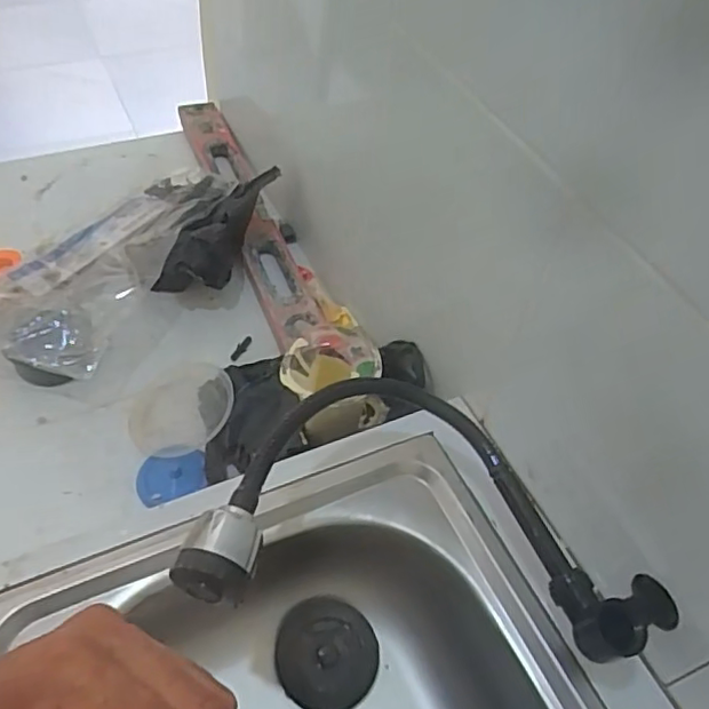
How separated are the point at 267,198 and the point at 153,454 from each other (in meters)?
0.430

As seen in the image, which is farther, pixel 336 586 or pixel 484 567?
pixel 336 586

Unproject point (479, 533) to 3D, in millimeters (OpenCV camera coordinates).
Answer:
(105, 151, 558)

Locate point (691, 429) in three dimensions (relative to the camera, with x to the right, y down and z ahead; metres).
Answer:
(0.309, 0.069, 0.608)

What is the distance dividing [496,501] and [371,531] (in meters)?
0.122

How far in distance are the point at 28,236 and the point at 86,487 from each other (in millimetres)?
380

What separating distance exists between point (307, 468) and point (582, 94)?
1093 millimetres

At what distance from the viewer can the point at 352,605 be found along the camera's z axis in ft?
2.004

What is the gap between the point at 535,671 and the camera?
1.638 ft

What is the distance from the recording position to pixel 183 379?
77.9 centimetres

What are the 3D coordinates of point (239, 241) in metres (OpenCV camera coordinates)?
(-0.148, -0.145, 0.852)

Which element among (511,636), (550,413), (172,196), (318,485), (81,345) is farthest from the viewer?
(172,196)

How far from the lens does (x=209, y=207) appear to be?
2.896 feet

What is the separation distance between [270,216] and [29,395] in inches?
16.28

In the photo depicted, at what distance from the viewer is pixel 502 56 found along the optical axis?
1266mm

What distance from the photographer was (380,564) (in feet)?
2.019

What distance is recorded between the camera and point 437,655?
1.947 feet

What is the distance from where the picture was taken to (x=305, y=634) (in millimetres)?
601

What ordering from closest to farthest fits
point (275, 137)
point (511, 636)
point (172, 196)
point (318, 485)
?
1. point (511, 636)
2. point (318, 485)
3. point (172, 196)
4. point (275, 137)

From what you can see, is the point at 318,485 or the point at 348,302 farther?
the point at 348,302

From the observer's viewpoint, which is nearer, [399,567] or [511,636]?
[511,636]

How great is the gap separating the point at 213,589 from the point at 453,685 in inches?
11.58

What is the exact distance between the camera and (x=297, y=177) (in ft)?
3.132
